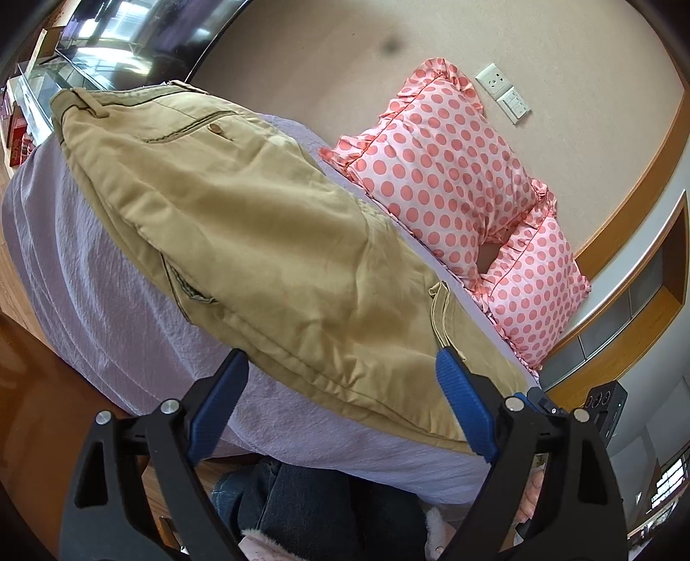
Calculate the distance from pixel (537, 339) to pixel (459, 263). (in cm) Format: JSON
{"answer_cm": 36.1}

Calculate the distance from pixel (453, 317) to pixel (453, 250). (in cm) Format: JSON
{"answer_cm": 25.5}

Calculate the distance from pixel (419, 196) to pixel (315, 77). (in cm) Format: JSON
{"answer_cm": 42.9}

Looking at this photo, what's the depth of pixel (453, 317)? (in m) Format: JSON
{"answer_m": 0.323}

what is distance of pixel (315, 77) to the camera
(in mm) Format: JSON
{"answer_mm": 534}

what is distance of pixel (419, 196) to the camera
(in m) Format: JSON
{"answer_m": 0.481}

